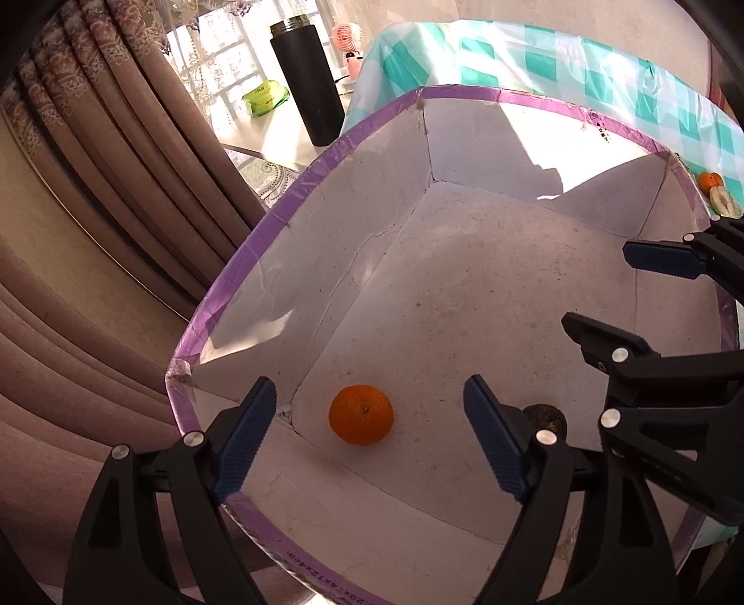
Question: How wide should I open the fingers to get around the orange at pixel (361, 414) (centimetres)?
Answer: 4 centimetres

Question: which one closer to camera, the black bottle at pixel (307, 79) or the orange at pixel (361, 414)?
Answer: The orange

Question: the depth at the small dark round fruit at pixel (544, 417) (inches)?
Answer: 5 inches

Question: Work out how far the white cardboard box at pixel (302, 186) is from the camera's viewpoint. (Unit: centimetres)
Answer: 17 centimetres

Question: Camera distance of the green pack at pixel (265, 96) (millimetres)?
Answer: 626 millimetres

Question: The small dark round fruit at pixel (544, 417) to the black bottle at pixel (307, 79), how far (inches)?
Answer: 18 inches

